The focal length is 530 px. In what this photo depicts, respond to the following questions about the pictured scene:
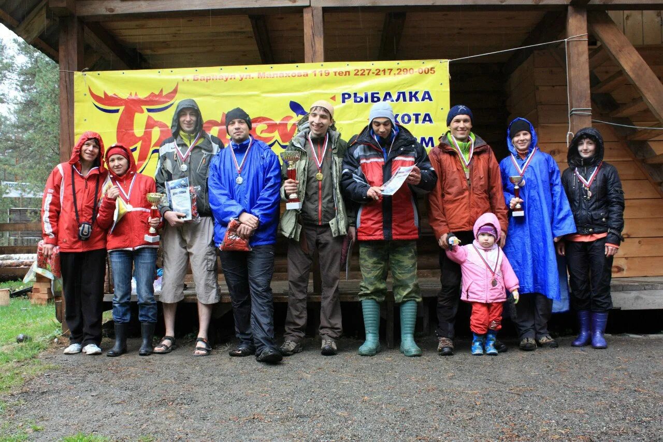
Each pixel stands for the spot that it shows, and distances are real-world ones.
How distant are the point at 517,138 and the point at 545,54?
10.6 feet

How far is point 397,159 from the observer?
446cm

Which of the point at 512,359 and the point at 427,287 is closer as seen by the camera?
the point at 512,359

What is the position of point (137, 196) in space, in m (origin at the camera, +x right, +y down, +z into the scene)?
(-1.72, -0.22, 4.66)

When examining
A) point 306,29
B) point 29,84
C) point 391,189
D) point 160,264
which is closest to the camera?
point 391,189

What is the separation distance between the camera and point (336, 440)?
2.70 meters

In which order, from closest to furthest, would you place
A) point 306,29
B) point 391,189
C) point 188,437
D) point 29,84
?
1. point 188,437
2. point 391,189
3. point 306,29
4. point 29,84

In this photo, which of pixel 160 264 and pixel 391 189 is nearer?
pixel 391 189

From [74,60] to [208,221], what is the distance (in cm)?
240

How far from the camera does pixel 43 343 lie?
5.07 metres

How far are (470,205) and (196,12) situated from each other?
3380mm

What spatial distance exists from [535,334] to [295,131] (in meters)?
3.04

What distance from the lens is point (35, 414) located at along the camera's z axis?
3.18 metres

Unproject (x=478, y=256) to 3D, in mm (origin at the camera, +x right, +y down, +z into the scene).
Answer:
(1247, 302, 4445)

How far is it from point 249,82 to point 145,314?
2531mm

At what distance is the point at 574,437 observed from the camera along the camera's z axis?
2686mm

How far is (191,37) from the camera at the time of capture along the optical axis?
7.11m

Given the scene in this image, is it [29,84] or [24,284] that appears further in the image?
[29,84]

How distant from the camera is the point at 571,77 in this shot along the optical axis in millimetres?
5387

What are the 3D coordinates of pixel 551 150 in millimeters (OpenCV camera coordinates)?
(3052, -985, 7293)

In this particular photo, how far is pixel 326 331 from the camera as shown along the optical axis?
14.9 feet

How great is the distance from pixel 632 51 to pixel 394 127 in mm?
2852

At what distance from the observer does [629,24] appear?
7.37m
